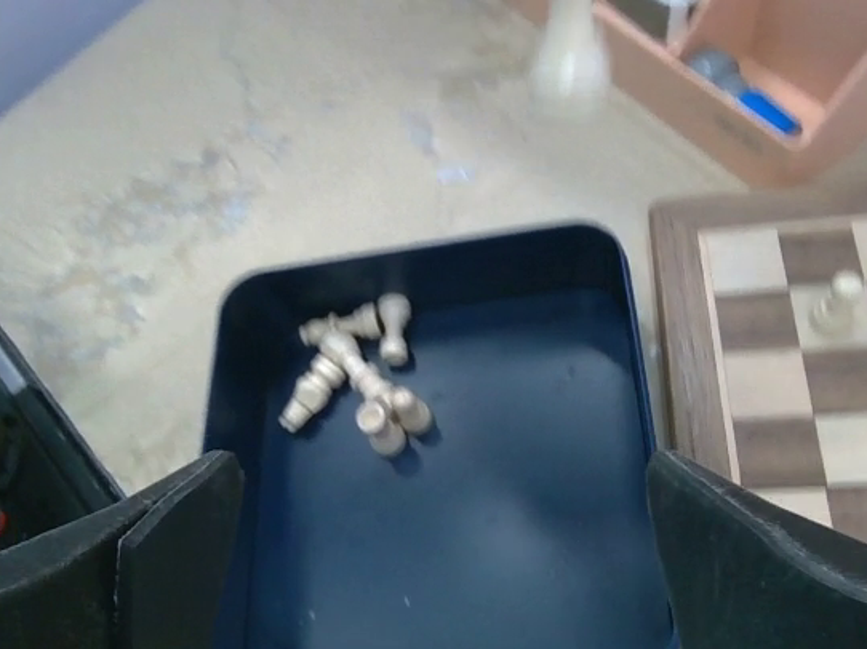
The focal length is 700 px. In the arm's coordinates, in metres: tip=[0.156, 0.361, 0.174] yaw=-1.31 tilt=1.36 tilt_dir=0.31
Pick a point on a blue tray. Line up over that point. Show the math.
Blue tray: at (479, 560)
Spot straight below the gripper: (535, 598)
Gap right in the image: about -0.023 m
Gap up in the image: about 0.018 m
Image right, in the arm's axes = (cos(yaw), sin(yaw)) = (cos(-1.31), sin(-1.31)) = (0.258, -0.966)
Image up, in the arm's axes = (-sin(yaw), cos(yaw)) = (0.966, 0.258)
Move = gap right * image right + gap up * image up = -0.023 * (0.258, -0.966) + 0.018 * (0.966, 0.258) = (0.011, 0.027) m
Target = tip + move = (0.156, 0.361) + (0.011, 0.027) = (0.167, 0.388) m
Length of the move = sqrt(0.011^2 + 0.027^2) = 0.029 m
Lined up already (within 0.02 m)? 0.029 >= 0.02, so no
